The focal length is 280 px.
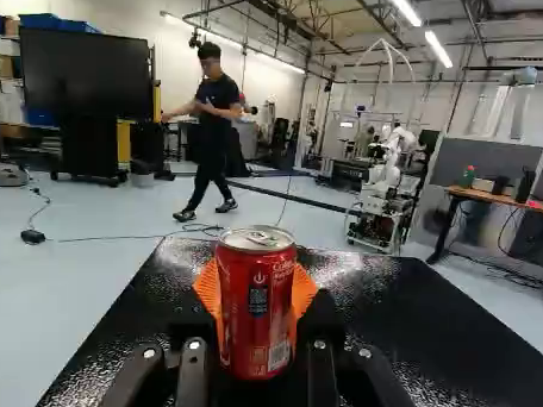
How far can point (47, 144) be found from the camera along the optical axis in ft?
15.461

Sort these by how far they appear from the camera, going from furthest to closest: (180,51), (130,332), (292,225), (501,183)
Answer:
1. (180,51)
2. (292,225)
3. (501,183)
4. (130,332)

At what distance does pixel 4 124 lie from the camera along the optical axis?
4290mm

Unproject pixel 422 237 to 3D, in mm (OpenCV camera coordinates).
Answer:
(1706, 400, 3291)

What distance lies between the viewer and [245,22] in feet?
24.206

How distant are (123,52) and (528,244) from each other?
15.270 ft

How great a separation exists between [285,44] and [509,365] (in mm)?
8940

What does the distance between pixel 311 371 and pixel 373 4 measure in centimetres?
833.0

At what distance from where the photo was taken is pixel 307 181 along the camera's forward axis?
21.483ft

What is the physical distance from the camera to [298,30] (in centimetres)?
805.5

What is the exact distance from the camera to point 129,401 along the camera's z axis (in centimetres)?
9.3

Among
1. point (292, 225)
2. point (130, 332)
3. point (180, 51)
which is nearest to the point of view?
point (130, 332)

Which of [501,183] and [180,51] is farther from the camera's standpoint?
[180,51]

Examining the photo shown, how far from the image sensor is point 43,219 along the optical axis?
2514mm

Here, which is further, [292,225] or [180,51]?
[180,51]

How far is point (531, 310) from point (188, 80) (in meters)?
7.111

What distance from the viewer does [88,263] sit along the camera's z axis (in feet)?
6.124

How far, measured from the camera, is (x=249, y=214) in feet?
11.601

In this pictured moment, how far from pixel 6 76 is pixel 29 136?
44.50 inches

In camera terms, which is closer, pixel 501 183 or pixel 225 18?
pixel 501 183

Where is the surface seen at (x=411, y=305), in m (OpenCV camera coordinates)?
(0.187, 0.137, 0.378)

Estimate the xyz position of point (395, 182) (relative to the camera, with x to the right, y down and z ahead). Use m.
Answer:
(1.139, -0.178, 2.705)

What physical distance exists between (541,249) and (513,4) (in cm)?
648.2
